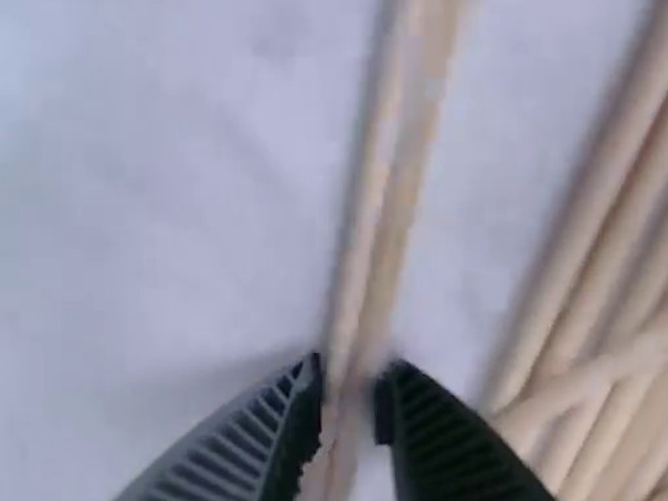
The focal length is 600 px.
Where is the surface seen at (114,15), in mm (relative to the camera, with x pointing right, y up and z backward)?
(-41, 44, -115)

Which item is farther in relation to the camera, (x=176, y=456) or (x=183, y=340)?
(x=183, y=340)

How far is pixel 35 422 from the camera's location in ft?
0.491

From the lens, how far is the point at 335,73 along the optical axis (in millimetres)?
116

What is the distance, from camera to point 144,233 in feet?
0.421

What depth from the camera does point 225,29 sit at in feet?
0.376

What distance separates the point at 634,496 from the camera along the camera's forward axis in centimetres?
13.6

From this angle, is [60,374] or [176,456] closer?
[176,456]

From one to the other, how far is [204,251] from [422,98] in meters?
0.055

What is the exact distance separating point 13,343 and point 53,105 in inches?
2.26

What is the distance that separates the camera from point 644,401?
0.441 ft

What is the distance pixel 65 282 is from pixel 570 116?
0.112 m

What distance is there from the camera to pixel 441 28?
0.112 meters

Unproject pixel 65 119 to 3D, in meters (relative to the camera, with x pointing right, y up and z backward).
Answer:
(-0.053, 0.026, -0.123)

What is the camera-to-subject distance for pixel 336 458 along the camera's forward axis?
0.140 m

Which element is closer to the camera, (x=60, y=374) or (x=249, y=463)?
(x=249, y=463)

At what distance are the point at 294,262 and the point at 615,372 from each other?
76 millimetres

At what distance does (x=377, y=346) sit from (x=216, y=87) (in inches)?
2.57

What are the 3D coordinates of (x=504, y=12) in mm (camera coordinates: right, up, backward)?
(31, 43, -110)

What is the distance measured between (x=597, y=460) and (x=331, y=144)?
0.304ft

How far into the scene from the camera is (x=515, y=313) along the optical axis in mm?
131
